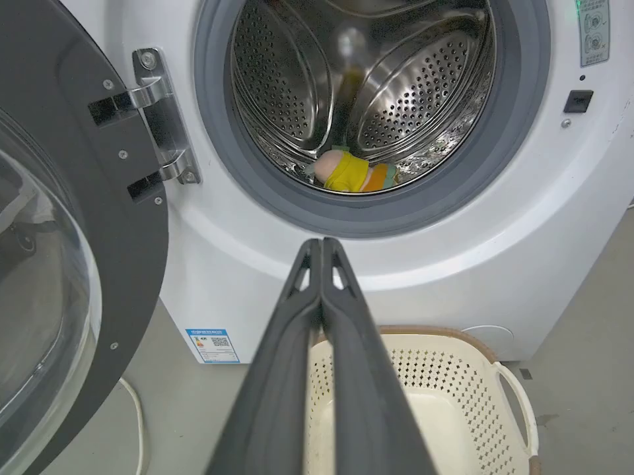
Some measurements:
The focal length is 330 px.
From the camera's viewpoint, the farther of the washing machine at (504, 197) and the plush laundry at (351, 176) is the plush laundry.
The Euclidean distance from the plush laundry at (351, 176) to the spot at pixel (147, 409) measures 22.0 inches.
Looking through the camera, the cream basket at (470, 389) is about 19.8 inches away.
